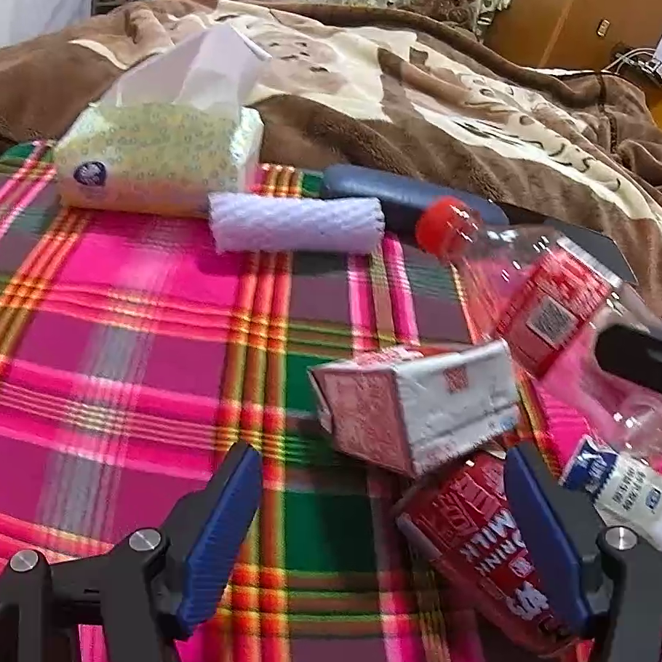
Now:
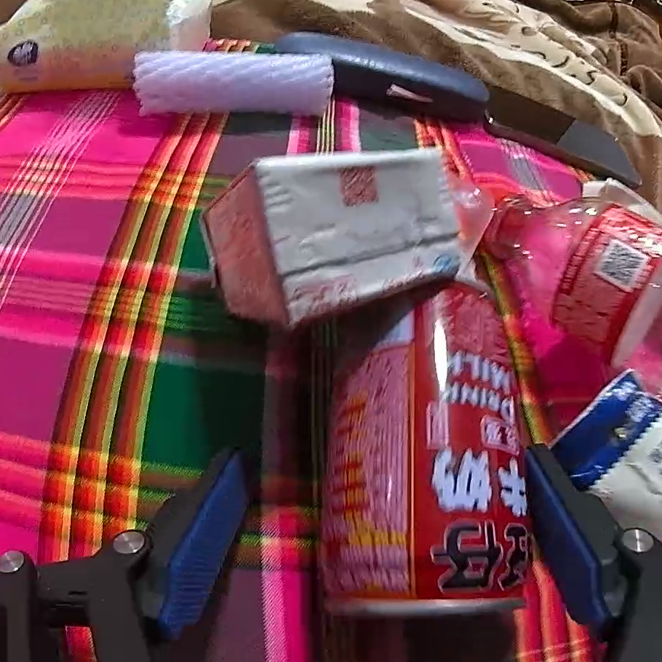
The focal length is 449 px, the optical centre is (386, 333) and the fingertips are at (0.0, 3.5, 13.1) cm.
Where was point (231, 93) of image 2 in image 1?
[299, 238]
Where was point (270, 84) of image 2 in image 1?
[333, 230]
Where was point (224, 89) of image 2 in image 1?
[294, 235]
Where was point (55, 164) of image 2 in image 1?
[144, 298]
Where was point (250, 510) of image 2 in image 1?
[371, 597]
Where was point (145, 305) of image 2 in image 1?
[265, 444]
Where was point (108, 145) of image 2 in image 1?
[193, 283]
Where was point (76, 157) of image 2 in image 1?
[164, 293]
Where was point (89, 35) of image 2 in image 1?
[158, 164]
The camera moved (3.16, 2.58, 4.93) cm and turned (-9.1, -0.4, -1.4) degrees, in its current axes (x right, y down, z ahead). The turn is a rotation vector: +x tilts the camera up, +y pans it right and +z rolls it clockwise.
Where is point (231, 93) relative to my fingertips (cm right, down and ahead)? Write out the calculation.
Same point in image 1: (299, 238)
Lens distortion: too large to triangulate
Depth by eye ~ 19.8 cm
Right of the camera ~ -8.0 cm
Down from the camera ~ -12.4 cm
From the fingertips = (right, down, depth) - fingertips = (-8.0, -12.4, 19.8) - (0.0, 3.5, 13.1) = (-8.0, -15.9, 6.7) cm
Would the fingertips close on that exact spot? no
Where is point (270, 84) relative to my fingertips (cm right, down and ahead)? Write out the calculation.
Same point in image 1: (333, 230)
Lens distortion: too large to triangulate
Depth by eye ~ 20.4 cm
Right of the camera ~ -6.1 cm
Down from the camera ~ -13.1 cm
From the fingertips = (right, down, depth) - fingertips = (-6.1, -13.1, 20.4) - (0.0, 3.5, 13.1) = (-6.1, -16.6, 7.3) cm
Would the fingertips close on that exact spot? no
